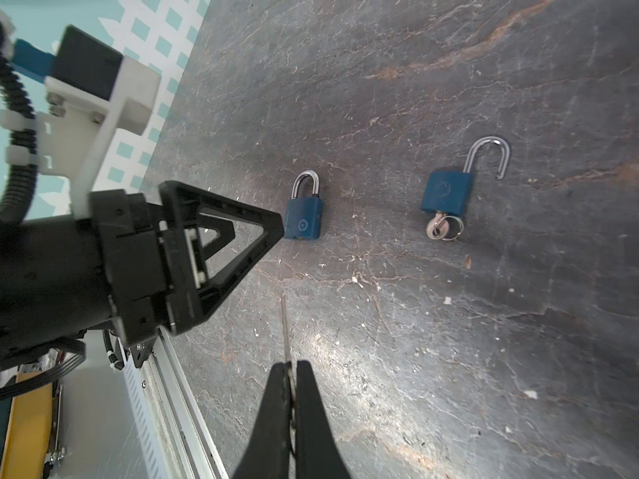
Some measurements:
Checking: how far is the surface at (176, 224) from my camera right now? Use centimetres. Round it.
It's 12 centimetres away.

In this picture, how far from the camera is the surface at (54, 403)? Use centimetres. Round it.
That's 58 centimetres.

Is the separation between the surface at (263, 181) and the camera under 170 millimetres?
No

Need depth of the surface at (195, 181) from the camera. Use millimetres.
Estimated at 408 millimetres.

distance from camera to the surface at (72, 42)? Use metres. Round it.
0.12 metres or so.

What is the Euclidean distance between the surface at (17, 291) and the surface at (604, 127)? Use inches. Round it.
It's about 11 inches.

